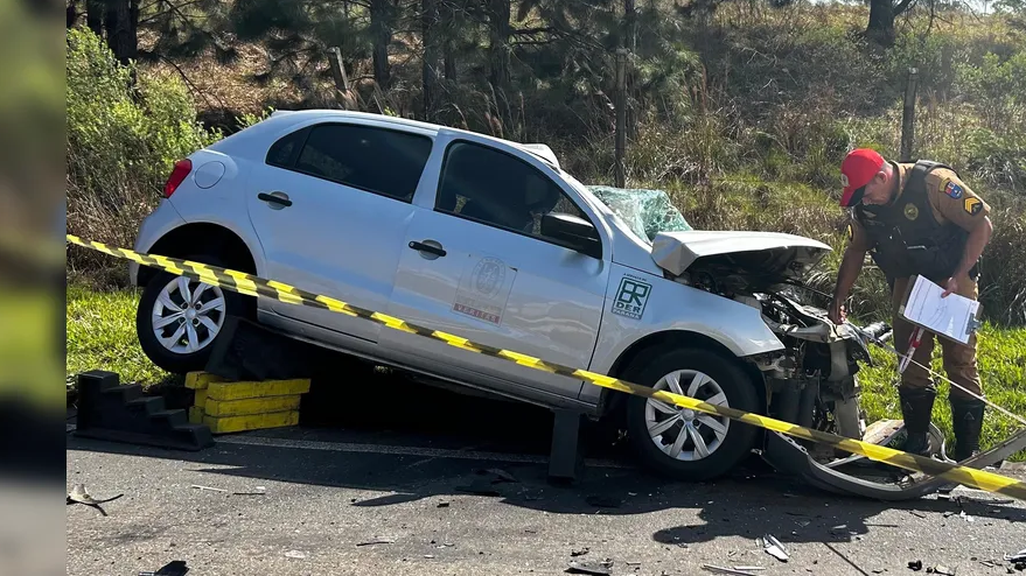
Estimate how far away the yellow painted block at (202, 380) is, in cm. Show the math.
Endpoints: (184, 381), (224, 379)
Physical size ≈ 24.3 cm
Size in pixels = √((224 − 184)² + (381 − 379)²) = 40 px
Focal length ≈ 970 px
Distance from the camera = focal length × physical size ÷ size in pixels = 970 × 24.3 ÷ 40 = 589.3 cm
